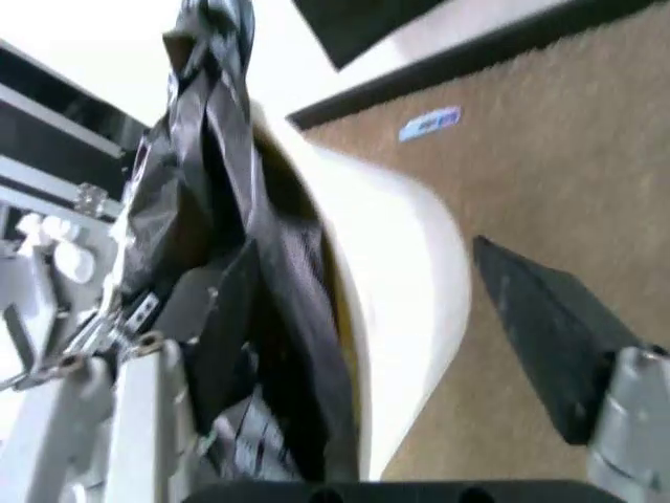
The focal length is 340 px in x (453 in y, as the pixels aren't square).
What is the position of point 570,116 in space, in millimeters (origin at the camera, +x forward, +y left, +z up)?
(446, -319, 137)

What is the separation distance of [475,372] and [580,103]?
0.985 ft

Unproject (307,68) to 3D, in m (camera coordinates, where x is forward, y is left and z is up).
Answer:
(0.634, 0.044, 0.261)

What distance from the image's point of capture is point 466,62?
53.8 centimetres

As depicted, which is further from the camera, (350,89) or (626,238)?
(350,89)

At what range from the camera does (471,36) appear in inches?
19.98

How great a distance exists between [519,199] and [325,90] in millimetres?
393

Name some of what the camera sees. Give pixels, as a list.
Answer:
- trash bin wall [398, 271]
- garbage bag [262, 271]

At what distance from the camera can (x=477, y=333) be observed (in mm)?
465

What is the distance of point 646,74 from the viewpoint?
1.312ft

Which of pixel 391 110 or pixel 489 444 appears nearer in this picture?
pixel 489 444

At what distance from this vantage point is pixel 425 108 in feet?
1.963

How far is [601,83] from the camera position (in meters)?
0.427

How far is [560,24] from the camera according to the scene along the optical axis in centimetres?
45.3

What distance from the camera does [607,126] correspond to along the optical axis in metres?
0.416

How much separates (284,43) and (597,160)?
490 millimetres

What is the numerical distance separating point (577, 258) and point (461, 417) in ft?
0.691
